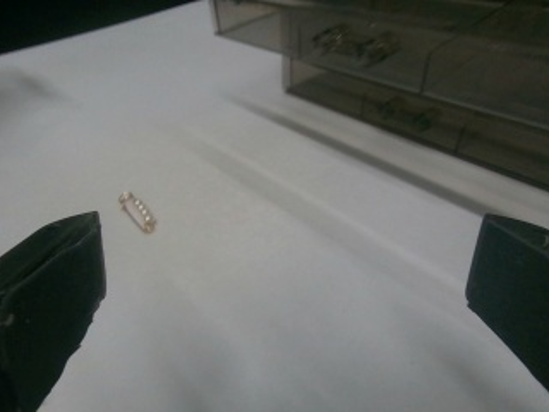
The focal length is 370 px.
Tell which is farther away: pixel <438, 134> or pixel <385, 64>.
Pixel <438, 134> is more distant.

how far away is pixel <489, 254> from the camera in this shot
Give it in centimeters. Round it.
About 8 cm from the camera.

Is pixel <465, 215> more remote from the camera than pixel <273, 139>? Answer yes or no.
no

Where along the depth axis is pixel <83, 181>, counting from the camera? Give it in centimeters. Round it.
Maybe 25 cm.

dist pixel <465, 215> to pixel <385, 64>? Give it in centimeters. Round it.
That's roughly 10 cm.

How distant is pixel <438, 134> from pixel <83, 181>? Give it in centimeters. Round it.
Roughly 24 cm.

